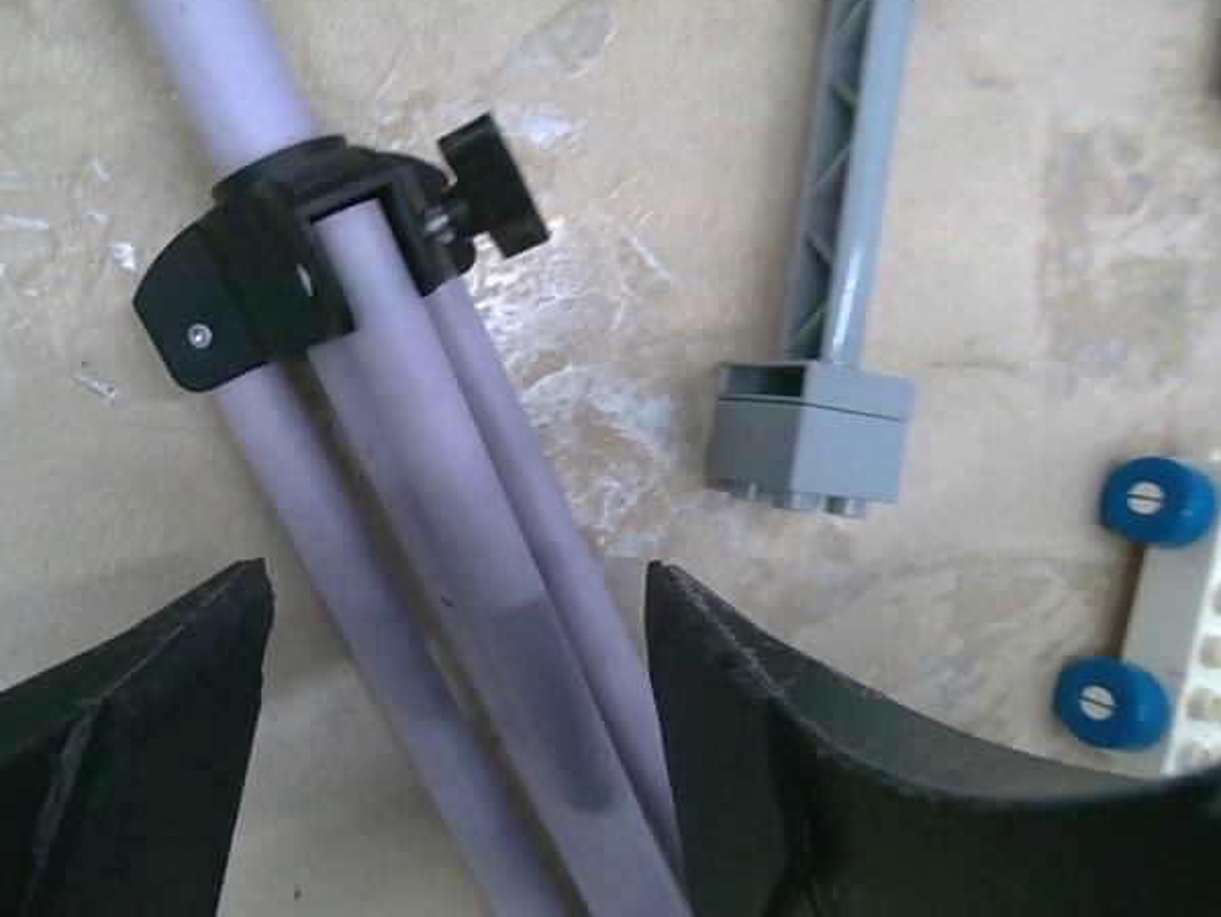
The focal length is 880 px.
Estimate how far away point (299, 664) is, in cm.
18.4
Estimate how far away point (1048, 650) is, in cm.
27.3
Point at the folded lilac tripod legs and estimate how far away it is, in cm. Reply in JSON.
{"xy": [433, 529], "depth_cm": 14.5}
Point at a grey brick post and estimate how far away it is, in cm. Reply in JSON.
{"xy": [827, 323], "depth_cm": 20.2}
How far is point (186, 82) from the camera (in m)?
0.140
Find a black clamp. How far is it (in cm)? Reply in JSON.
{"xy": [268, 276], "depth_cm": 13.7}
